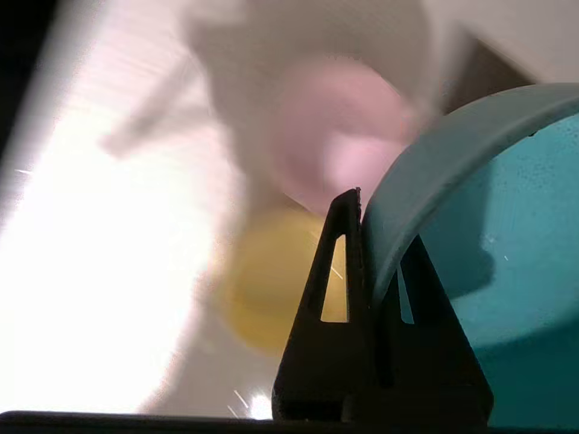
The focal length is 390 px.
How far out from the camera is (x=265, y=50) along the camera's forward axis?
332mm

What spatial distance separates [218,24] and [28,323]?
0.913ft

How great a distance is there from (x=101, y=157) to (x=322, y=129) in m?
0.184

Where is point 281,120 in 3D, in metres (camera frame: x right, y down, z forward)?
(-0.006, -0.084, 0.347)

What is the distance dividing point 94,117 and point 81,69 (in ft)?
0.114

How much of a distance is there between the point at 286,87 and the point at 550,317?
10.63 inches

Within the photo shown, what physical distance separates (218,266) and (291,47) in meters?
0.201

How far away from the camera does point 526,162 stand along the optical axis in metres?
0.133

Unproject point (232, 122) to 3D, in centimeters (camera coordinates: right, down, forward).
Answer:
(-4.7, -8.0, 33.8)

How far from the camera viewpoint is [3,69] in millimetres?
290

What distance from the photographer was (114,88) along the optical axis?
31.4cm

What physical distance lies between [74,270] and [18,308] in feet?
0.156

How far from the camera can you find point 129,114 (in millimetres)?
320

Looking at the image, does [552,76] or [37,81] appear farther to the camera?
[552,76]

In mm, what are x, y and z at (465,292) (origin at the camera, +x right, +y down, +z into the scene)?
(73, 31, 155)

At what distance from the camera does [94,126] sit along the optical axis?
315 millimetres

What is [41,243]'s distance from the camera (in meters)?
0.316

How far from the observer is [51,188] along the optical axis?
0.313m

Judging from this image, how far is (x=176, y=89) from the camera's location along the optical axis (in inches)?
12.78
